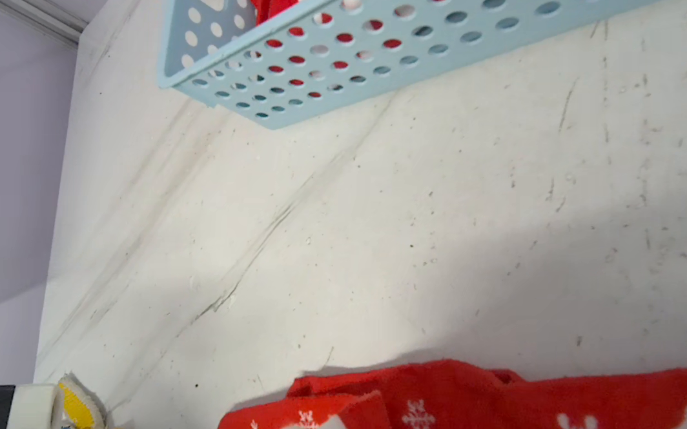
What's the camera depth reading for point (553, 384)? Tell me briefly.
The distance between the lens and point (553, 384) is 16 cm.

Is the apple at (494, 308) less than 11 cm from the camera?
I can't see the apple here.

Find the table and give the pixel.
(427, 220)

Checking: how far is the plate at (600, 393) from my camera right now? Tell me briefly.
I can't see the plate here.

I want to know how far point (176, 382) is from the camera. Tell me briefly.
The distance between the lens and point (176, 382) is 31 cm.

